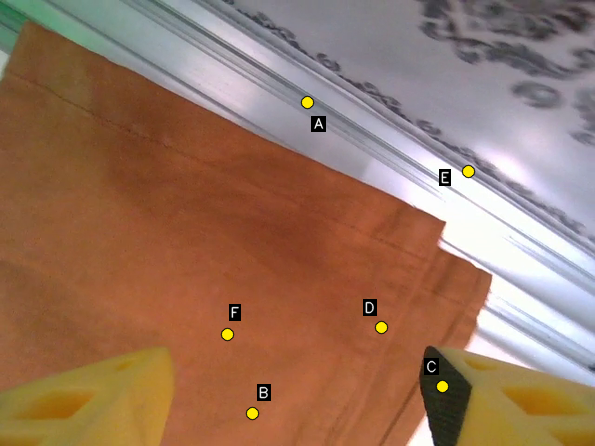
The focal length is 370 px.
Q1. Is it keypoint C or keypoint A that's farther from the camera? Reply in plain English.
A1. Out of keypoint C and keypoint A, the one further from the camera is keypoint A.

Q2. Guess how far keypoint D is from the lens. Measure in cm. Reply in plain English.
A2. The range from the camera to keypoint D is 16.5 centimeters.

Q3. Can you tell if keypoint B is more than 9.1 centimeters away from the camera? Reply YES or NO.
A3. YES

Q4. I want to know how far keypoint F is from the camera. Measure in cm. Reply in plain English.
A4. The distance between the lens and keypoint F is 16.2 centimeters.

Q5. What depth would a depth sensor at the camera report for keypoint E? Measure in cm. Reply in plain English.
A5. Along the camera's viewing axis, keypoint E is 18.7 centimeters out.

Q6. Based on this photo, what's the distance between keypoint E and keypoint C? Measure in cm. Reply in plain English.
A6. A string stretched from keypoint E to keypoint C would measure 13.5 centimeters.

